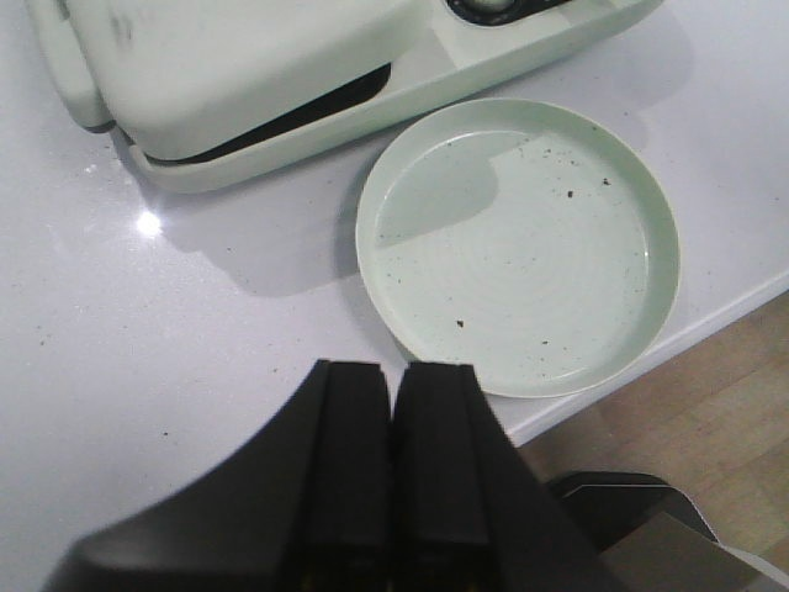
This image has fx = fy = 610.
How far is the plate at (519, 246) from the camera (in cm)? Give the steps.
Actual span ≈ 18.6 cm
Opposite edges: (370, 174), (666, 317)
Span in the image = √((666 − 370)² + (317 − 174)²) = 329 px
Distance = focal length × actual span / span in the image = 610 × 18.6 / 329 = 34.5 cm
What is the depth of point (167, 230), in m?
0.363
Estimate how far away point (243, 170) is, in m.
0.330
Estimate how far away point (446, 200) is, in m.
0.376
